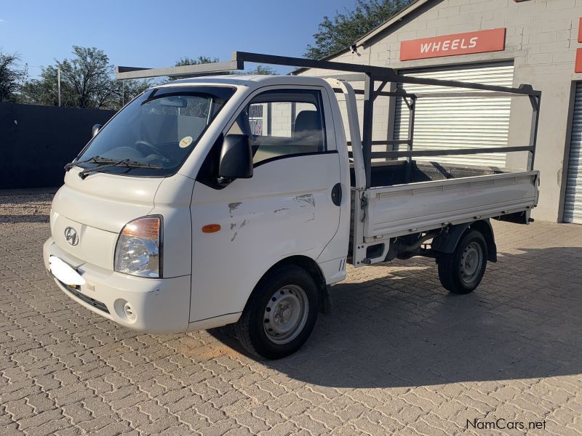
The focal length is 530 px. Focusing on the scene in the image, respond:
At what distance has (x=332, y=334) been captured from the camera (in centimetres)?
487

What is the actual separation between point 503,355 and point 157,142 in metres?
3.38

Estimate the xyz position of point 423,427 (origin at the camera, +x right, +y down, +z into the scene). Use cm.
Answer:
(86, 136, 345)

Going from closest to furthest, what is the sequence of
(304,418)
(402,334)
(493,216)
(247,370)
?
(304,418) → (247,370) → (402,334) → (493,216)

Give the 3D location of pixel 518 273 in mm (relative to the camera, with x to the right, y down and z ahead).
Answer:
(3104, 760, 7250)

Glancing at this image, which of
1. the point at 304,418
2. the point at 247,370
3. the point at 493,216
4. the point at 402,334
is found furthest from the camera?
the point at 493,216

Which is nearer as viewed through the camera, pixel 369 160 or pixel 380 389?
pixel 380 389

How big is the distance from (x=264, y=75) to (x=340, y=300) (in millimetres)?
2681

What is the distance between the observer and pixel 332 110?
14.9 ft

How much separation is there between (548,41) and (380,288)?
7.53m

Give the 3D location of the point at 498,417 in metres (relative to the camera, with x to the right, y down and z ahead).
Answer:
(1.41, 1.35, 3.60)

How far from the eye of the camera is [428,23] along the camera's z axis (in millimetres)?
12906

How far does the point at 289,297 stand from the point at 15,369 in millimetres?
2140

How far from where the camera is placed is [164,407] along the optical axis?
3574mm

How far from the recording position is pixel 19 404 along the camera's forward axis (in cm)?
353

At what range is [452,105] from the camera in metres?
12.7

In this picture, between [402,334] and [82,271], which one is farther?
[402,334]

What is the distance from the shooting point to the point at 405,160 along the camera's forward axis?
7680 millimetres

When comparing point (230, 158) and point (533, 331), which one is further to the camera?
point (533, 331)

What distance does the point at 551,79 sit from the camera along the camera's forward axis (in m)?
10.8

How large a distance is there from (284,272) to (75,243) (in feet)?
5.17

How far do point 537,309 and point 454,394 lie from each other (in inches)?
97.1

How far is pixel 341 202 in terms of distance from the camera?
4492 millimetres
